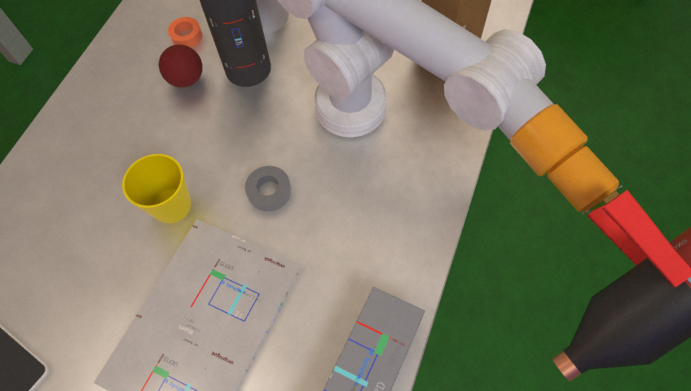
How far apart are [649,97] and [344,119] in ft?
5.176

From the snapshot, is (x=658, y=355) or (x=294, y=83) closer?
(x=658, y=355)

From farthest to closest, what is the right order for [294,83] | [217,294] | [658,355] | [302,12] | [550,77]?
[550,77] > [294,83] > [217,294] > [302,12] > [658,355]

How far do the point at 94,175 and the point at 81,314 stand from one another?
8.32 inches

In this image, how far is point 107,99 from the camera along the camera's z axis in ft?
2.888

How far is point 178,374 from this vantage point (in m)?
0.679

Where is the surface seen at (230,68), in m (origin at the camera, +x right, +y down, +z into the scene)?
(-0.179, -0.198, 0.848)

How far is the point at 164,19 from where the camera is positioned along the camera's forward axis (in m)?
0.952

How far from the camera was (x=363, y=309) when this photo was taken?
653 mm

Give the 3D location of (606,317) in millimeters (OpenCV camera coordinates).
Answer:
(276, 129, 577)

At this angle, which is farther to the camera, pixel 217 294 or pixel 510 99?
pixel 217 294

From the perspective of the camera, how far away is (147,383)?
2.217 ft

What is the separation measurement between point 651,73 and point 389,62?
151.4 cm

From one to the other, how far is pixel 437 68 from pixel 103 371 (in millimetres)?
557

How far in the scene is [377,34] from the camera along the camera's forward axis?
0.653 metres

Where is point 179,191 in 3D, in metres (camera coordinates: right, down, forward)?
(-0.218, -0.006, 0.717)

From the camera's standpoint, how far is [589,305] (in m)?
0.610

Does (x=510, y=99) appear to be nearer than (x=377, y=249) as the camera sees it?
Yes

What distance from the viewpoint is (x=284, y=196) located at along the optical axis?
0.773m

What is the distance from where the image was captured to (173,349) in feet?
2.272

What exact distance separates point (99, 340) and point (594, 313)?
0.606 m

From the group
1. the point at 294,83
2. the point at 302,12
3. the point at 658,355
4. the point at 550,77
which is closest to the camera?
the point at 658,355

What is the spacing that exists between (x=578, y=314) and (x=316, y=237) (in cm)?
114.7
